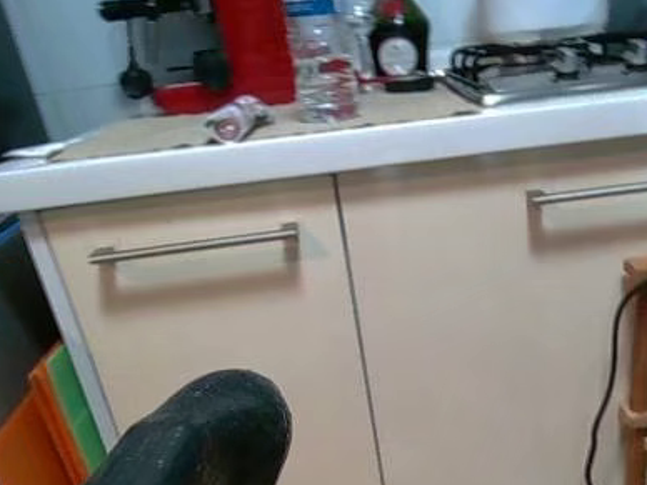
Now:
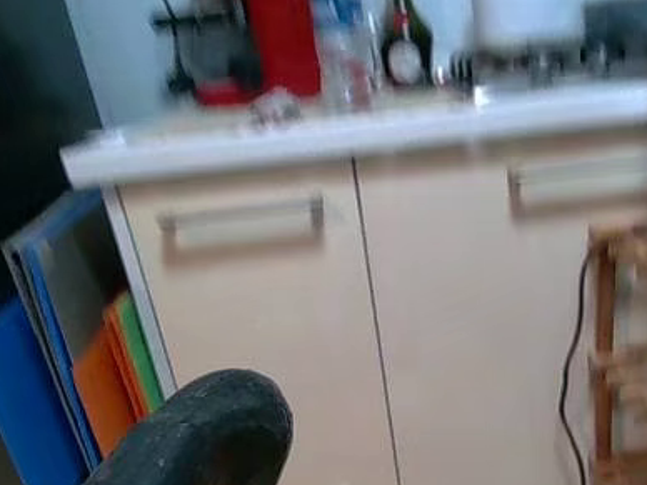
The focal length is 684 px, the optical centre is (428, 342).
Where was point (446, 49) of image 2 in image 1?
[445, 40]
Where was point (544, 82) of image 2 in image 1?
[568, 83]
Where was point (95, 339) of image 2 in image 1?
[16, 405]
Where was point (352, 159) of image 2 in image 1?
[334, 177]
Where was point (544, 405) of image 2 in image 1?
[567, 467]
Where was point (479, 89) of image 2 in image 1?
[489, 90]
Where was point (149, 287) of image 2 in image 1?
[85, 337]
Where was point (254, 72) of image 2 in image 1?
[220, 69]
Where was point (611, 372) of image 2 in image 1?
[646, 428]
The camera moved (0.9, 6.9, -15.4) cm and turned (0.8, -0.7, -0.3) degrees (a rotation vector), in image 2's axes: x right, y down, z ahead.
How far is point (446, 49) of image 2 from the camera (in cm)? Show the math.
Match in image 1: (445, 40)
Lens distortion: small
With the camera's turn undone = (445, 40) rotated by (-0.8, 0.7, 0.3) degrees = (455, 51)
Parallax in x = 455 − 446 = 9 px, too small to triangulate
Depth by eye ≈ 124.2 cm
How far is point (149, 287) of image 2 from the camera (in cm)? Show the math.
Match in image 1: (85, 337)
Lens distortion: small
With the camera's turn undone = (85, 337) rotated by (-0.8, 0.7, 0.3) degrees = (95, 345)
Parallax in y = 345 − 287 = 58 px
Pixels from centre = 345 − 342 = 3 px
Depth = (focal length × move down − pixels from centre × move ahead) / parallax = (684 × 6.9 − 3 × (-15.4)) / 58 = (4719.6 − (-46.2)) / 58 = 4765.8 / 58 = 82.2 cm
